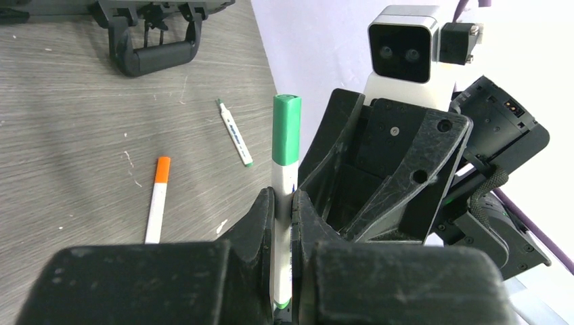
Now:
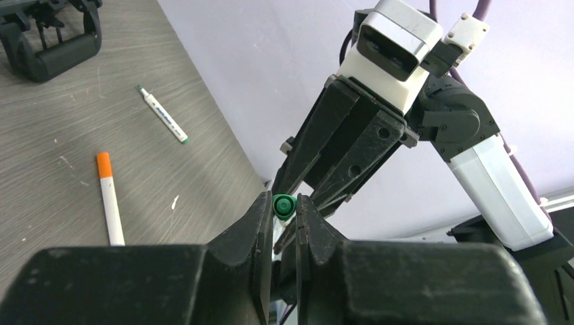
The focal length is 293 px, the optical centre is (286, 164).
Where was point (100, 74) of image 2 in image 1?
[187, 82]
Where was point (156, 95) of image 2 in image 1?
[233, 113]
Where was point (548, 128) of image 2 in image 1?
out of view
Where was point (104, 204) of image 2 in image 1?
[150, 210]
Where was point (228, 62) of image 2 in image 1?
[310, 96]
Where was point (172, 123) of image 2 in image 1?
[240, 143]
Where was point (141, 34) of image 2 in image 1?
[236, 53]
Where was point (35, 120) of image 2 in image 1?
[114, 110]
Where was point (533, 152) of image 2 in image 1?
out of view
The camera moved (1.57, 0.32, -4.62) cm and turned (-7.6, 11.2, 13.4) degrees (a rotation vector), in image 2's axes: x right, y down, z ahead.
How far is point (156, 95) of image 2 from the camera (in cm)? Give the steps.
Match in image 1: (233, 113)
Lens distortion: small
Without the rotation = (233, 113) rotated by (7.6, -11.2, -13.4) degrees = (152, 90)
Disparity in y = 90 − 95 = -5 px, too small to triangulate
Depth ≈ 46.7 cm
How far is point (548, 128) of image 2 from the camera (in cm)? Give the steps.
Match in image 1: out of view, so can't triangulate
Depth ≈ 60.6 cm
